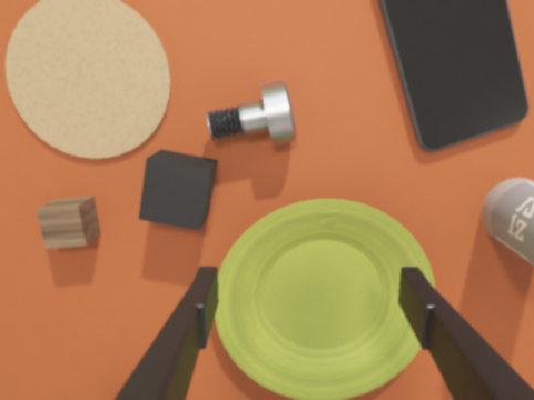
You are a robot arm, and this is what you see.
wrist cam says up or down from the tool axis for the coaster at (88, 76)? up
Which direction, left or right, aligns the end effector with the block at (69, 222)? left
In the image, to point at the bolt, up or down for the end effector? up
which way in the cam pic up or down so the jaws face the phone up
Between the plate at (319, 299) and the block at (177, 189), which sits closer to the tool tip? block
I need to line up with the coaster. How far sideways? (Unit: inches) 5.2 left
Is pixel (137, 205) inside 12 in of the manipulator's finger tips? Yep
